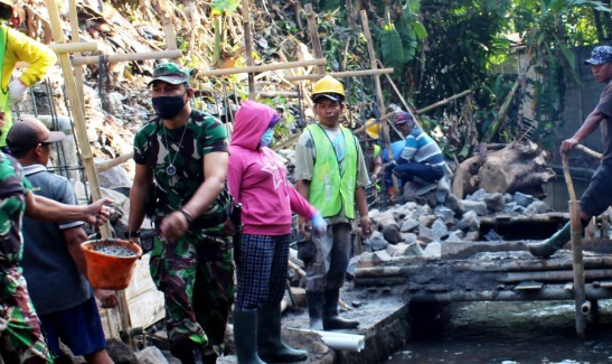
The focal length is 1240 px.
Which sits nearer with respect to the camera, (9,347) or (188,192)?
(9,347)

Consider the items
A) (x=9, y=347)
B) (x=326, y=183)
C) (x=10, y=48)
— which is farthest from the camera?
(x=326, y=183)

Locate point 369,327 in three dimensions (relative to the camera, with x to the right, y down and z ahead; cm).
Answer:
(47, 106, 906)

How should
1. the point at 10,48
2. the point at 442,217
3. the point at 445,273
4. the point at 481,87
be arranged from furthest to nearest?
the point at 481,87 → the point at 442,217 → the point at 445,273 → the point at 10,48

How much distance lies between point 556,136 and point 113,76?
18.1 m

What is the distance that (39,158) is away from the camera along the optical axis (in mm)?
5983

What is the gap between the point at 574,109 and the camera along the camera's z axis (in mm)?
30442

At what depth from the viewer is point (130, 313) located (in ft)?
23.7

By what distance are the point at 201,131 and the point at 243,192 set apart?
2.94ft

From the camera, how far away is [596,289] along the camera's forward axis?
974 centimetres

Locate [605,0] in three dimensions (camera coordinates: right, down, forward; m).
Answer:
(7.68, -4.66, 31.16)

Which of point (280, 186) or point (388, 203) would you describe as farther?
point (388, 203)

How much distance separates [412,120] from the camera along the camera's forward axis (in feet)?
56.3

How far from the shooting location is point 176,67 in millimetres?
6531

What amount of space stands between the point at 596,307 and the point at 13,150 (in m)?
5.71

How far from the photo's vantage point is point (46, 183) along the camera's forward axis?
587cm

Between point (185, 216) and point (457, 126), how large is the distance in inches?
621

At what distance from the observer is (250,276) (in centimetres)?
718

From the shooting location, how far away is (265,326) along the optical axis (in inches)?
305

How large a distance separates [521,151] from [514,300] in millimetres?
9321

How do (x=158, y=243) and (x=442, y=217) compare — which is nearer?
(x=158, y=243)

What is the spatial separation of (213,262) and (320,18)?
12.9 m

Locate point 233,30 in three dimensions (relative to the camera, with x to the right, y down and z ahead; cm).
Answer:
(-96, -202, 1668)
